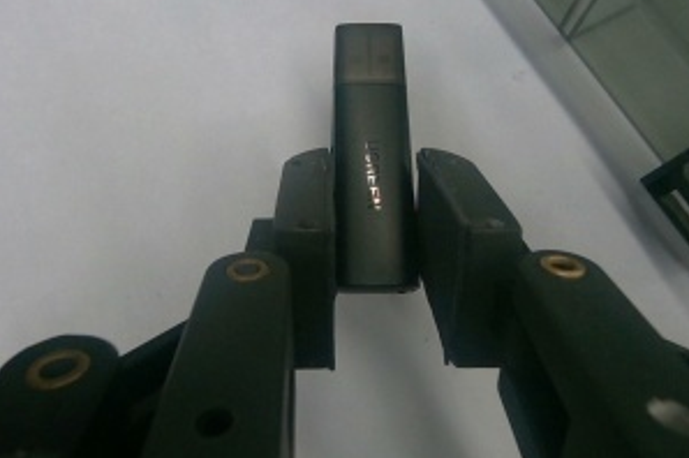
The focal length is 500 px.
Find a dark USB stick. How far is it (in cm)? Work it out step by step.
Pixel: (371, 139)
Opposite edges: (334, 158), (410, 156)
Apparent span = sqrt((410 - 334)**2 + (158 - 156)**2) = 76 px
Actual span ~ 1.5 cm
Depth = focal length * actual span / apparent span = 500 * 1.5 / 76 = 9.9 cm
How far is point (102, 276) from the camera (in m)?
0.131
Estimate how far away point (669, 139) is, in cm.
12.5
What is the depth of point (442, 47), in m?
0.147
